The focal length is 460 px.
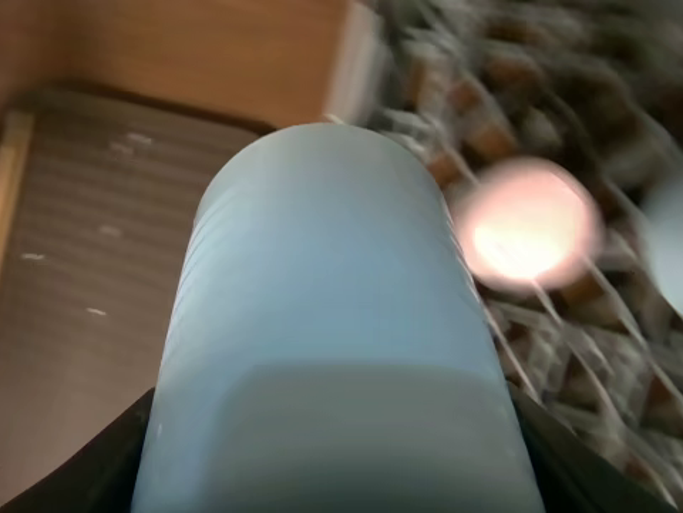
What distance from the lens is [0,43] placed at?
0.428 metres

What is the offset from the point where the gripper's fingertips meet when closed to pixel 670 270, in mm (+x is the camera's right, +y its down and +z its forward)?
(176, -27, 150)

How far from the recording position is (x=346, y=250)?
8.2 cm

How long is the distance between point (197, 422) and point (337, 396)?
22 mm

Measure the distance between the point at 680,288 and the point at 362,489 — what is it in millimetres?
255

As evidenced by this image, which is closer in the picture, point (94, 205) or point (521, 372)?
point (521, 372)

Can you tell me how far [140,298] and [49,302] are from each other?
9.4 centimetres

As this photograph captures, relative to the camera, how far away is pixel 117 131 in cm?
39.6

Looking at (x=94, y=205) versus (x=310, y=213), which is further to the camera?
(x=94, y=205)

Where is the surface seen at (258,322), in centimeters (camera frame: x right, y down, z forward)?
(-1.4, 1.1, 7.5)

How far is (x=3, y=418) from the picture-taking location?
0.422 meters

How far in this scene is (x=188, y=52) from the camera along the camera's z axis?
38.5 cm

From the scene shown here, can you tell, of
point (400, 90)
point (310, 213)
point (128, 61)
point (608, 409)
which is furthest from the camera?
point (128, 61)

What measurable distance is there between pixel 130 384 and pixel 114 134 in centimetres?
21.5

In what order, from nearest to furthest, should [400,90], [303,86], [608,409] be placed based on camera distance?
[608,409], [400,90], [303,86]

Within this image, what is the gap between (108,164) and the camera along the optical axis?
398 millimetres

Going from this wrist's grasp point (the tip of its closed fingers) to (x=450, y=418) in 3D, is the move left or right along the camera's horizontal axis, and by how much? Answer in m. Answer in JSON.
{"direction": "right", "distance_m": 0.017}

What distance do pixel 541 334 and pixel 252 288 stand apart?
0.274m

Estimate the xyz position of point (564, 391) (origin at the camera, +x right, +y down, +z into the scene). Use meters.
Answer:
(0.148, 0.089, 0.305)

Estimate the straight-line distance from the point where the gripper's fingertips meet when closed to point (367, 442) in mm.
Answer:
33

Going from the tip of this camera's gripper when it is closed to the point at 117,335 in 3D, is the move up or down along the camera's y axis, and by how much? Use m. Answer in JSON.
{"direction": "down", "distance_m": 0.034}

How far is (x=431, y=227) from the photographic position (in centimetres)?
9.6

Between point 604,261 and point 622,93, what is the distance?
110 mm

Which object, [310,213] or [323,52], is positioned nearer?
[310,213]

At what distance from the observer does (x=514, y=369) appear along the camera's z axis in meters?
0.311

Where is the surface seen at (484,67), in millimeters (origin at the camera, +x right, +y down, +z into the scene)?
(100, -132, 322)

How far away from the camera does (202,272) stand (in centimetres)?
9.0
